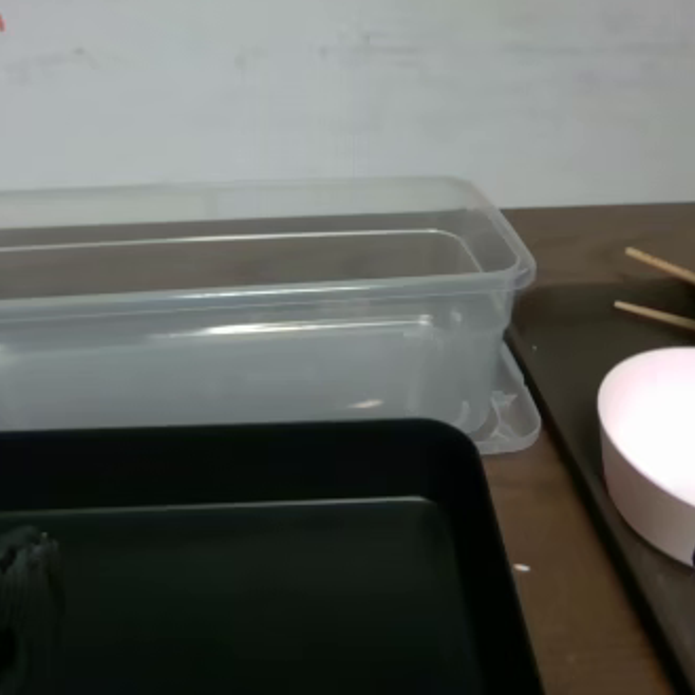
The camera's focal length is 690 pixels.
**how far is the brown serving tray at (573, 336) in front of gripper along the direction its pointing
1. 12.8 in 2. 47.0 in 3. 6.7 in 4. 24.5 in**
1. 12.8 in

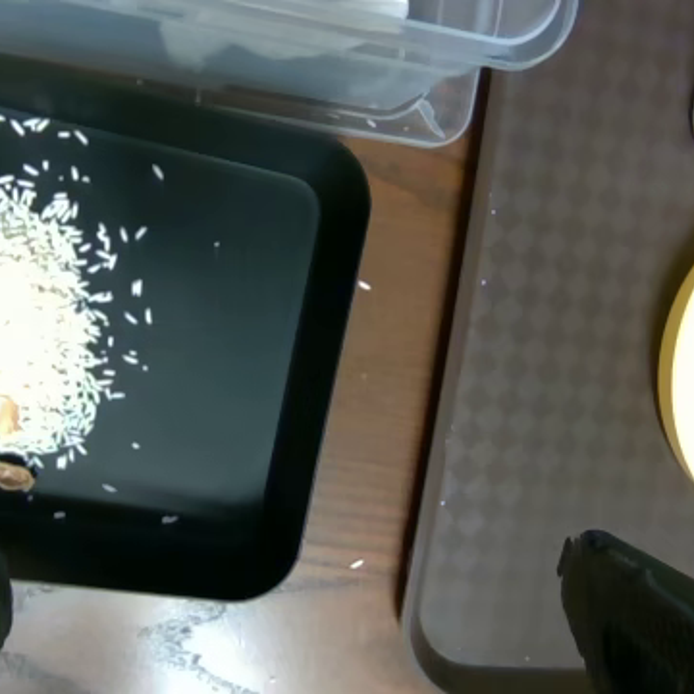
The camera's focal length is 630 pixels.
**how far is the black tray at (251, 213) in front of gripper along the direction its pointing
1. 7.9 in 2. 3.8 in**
1. 7.9 in

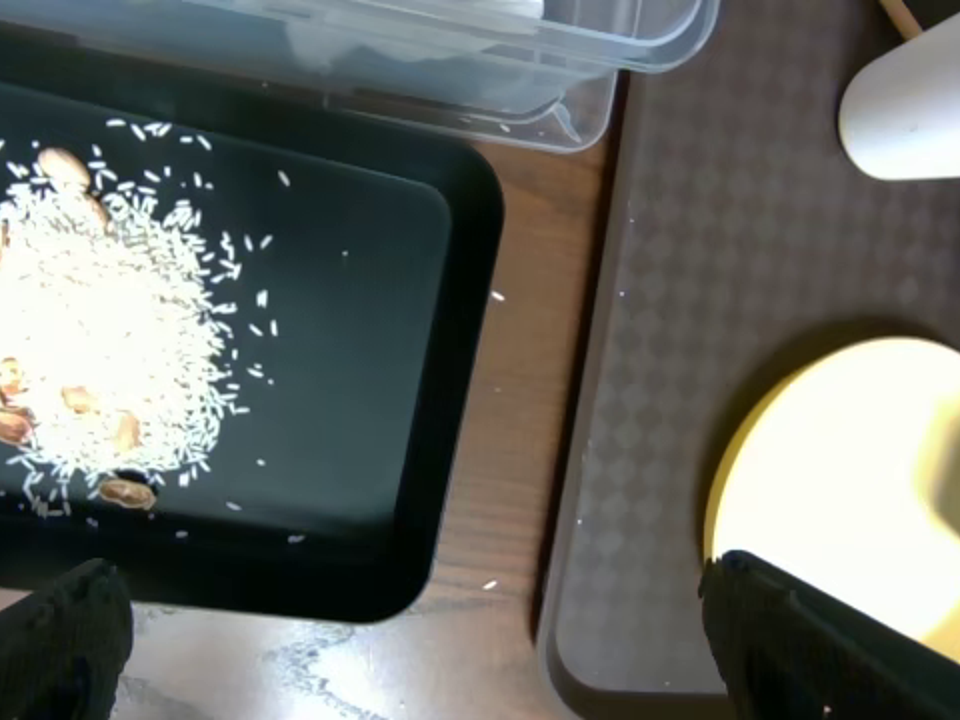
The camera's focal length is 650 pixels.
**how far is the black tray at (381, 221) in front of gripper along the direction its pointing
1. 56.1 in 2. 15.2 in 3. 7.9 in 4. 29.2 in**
3. 7.9 in

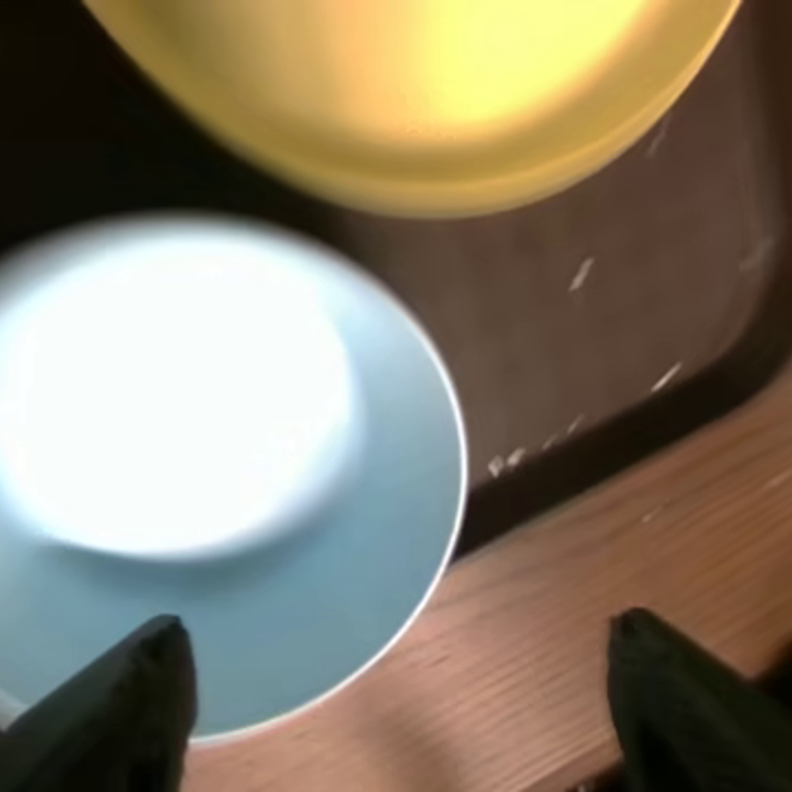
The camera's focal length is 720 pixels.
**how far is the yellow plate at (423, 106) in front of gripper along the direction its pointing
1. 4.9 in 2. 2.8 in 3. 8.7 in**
1. 4.9 in

